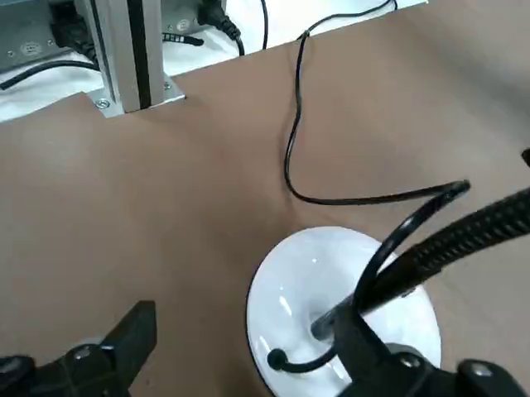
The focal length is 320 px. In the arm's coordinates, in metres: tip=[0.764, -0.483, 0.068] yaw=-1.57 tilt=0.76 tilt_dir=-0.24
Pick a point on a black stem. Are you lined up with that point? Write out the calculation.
Black stem: at (389, 274)
Spot straight below the gripper: (232, 335)
Error right in the picture ≈ 0.044 m
Error up in the picture ≈ 0.000 m
Picture right, in the arm's axes = (cos(yaw), sin(yaw)) = (cos(-1.57), sin(-1.57)) = (0.001, -1.000)
Picture up, in the arm's axes = (-sin(yaw), cos(yaw)) = (1.000, 0.001)
Move = error right · picture right + error up · picture up = 0.044 · (0.001, -1.000) + 0.000 · (1.000, 0.001) = (0.000, -0.044) m
Goal = tip + move = (0.764, -0.483) + (0.000, -0.044) = (0.764, -0.527) m
Distance to move = √(0.000² + (-0.044)²) = 0.044 m
Lined up (within 0.02 m)? 0.044 ≥ 0.02, so no
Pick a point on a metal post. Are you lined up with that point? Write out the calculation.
Metal post: at (133, 58)
Spot straight below the gripper: (232, 335)
Error right in the picture ≈ -0.097 m
Error up in the picture ≈ 0.181 m
Picture right, in the arm's axes = (cos(yaw), sin(yaw)) = (cos(-1.57), sin(-1.57)) = (0.001, -1.000)
Picture up, in the arm's axes = (-sin(yaw), cos(yaw)) = (1.000, 0.001)
Move = error right · picture right + error up · picture up = -0.097 · (0.001, -1.000) + 0.181 · (1.000, 0.001) = (0.181, 0.097) m
Goal = tip + move = (0.764, -0.483) + (0.181, 0.097) = (0.945, -0.386) m
Distance to move = √(0.181² + 0.097²) = 0.205 m
Lined up (within 0.02 m)? 0.205 ≥ 0.02, so no
